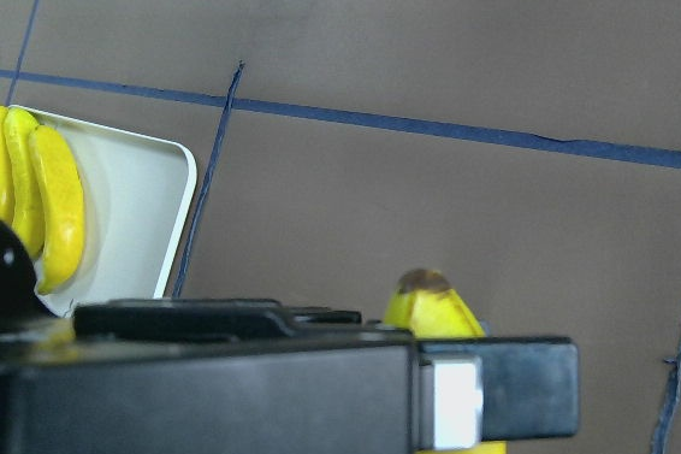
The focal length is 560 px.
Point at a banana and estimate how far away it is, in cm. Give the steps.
Pixel: (52, 157)
Opposite edges: (53, 129), (63, 282)
Size in the image = √((63 − 53)² + (282 − 129)²) = 153 px
Actual size ≈ 17.1 cm
Depth = focal length × actual size ÷ size in the image = 560 × 17.1 ÷ 153 = 62.6 cm
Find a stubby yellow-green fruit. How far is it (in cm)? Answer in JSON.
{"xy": [19, 123], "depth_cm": 61.2}
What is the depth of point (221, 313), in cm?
10.4
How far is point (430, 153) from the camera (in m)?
0.394
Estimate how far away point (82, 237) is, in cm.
56.7
